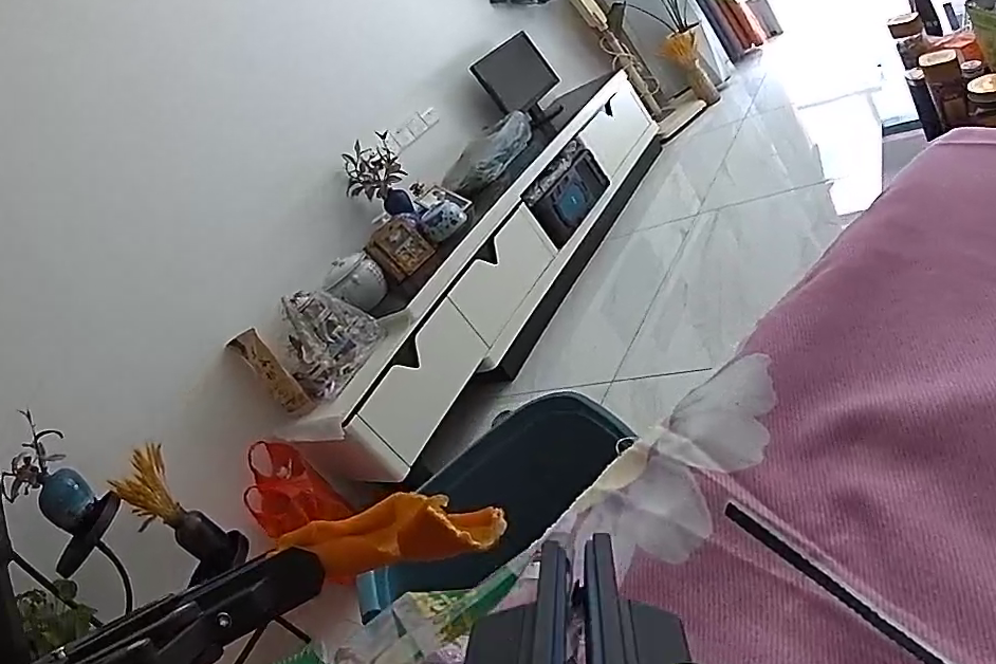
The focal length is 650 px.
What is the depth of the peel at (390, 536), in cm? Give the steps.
Real size ≈ 2.3 cm
Opposite edges: (381, 500), (397, 564)
Apparent size = √((397 - 381)² + (564 - 500)²) = 66 px
Distance from the camera = focal length × real size / apparent size = 650 × 2.3 / 66 = 22.7 cm
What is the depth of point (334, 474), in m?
1.68
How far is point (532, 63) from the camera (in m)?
2.45
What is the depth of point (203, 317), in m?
1.56
